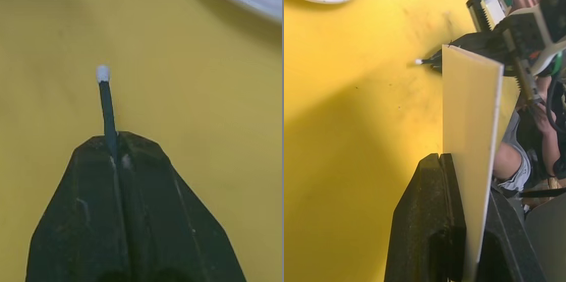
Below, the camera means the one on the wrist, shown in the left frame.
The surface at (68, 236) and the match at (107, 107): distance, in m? 0.053 m
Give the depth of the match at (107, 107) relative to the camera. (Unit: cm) 11.2 cm
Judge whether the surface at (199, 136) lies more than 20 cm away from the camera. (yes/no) no
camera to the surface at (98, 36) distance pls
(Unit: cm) 13.7 cm
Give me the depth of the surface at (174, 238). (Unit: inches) 2.6 in
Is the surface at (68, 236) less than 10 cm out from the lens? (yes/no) yes
